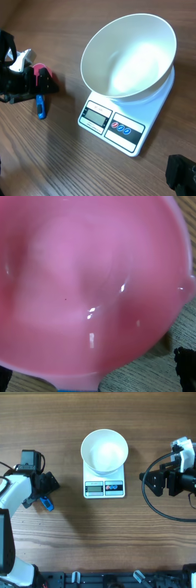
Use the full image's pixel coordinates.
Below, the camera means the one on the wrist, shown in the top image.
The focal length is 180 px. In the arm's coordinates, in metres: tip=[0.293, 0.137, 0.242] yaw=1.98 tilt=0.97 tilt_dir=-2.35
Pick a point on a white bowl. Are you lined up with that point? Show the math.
White bowl: pixel (129, 54)
Spot straight below the gripper: (158, 175)
Gap right in the image ≈ -0.015 m
Gap up in the image ≈ 0.231 m
Image right, in the arm's axes = (cos(yaw), sin(yaw)) = (cos(1.98), sin(1.98)) = (-0.398, 0.917)
Image up, in the arm's axes = (-sin(yaw), cos(yaw)) = (-0.917, -0.398)
Move = gap right · image right + gap up · image up = -0.015 · (-0.398, 0.917) + 0.231 · (-0.917, -0.398) = (-0.206, -0.106) m
Goal = tip + move = (0.293, 0.137) + (-0.206, -0.106) = (0.087, 0.031) m
Length of the move = √((-0.206)² + (-0.106)²) = 0.232 m
Lined up (within 0.02 m)? 0.232 ≥ 0.02, so no
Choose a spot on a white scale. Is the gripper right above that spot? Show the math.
White scale: pixel (117, 126)
Spot straight below the gripper: (158, 175)
Gap right in the image ≈ -0.060 m
Gap up in the image ≈ 0.089 m
Image right, in the arm's axes = (cos(yaw), sin(yaw)) = (cos(1.98), sin(1.98)) = (-0.398, 0.917)
Image up, in the arm's axes = (-sin(yaw), cos(yaw)) = (-0.917, -0.398)
Move = gap right · image right + gap up · image up = -0.060 · (-0.398, 0.917) + 0.089 · (-0.917, -0.398) = (-0.058, -0.090) m
Goal = tip + move = (0.293, 0.137) + (-0.058, -0.090) = (0.235, 0.047) m
Length of the move = √((-0.058)² + (-0.090)²) = 0.107 m
Lined up (within 0.02 m)? 0.107 ≥ 0.02, so no
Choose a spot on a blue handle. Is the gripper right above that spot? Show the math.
Blue handle: pixel (41, 106)
Spot straight below the gripper: (158, 175)
Gap right in the image ≈ -0.271 m
Gap up in the image ≈ 0.174 m
Image right, in the arm's axes = (cos(yaw), sin(yaw)) = (cos(1.98), sin(1.98)) = (-0.398, 0.917)
Image up, in the arm's axes = (-sin(yaw), cos(yaw)) = (-0.917, -0.398)
Move = gap right · image right + gap up · image up = -0.271 · (-0.398, 0.917) + 0.174 · (-0.917, -0.398) = (-0.052, -0.318) m
Goal = tip + move = (0.293, 0.137) + (-0.052, -0.318) = (0.241, -0.181) m
Length of the move = √((-0.052)² + (-0.318)²) = 0.322 m
Lined up (within 0.02 m)? 0.322 ≥ 0.02, so no
